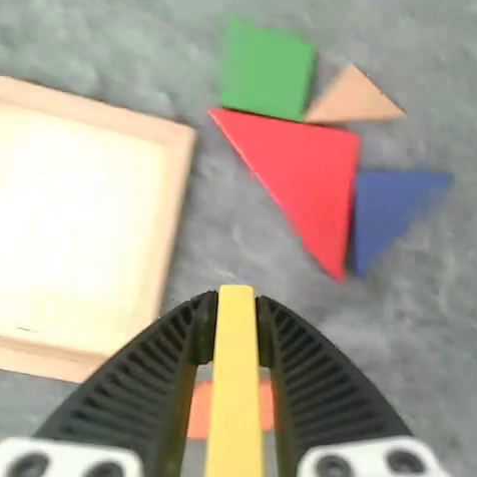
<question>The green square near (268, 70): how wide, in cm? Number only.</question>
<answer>4.0</answer>
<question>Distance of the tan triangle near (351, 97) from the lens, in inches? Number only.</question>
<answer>8.2</answer>
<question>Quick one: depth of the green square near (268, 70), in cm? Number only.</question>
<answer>20.1</answer>
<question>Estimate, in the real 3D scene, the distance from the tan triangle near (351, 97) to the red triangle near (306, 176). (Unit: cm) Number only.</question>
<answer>4.2</answer>
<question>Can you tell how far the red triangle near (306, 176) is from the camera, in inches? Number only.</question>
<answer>8.1</answer>
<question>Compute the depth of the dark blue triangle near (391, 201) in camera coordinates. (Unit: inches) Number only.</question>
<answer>8.3</answer>
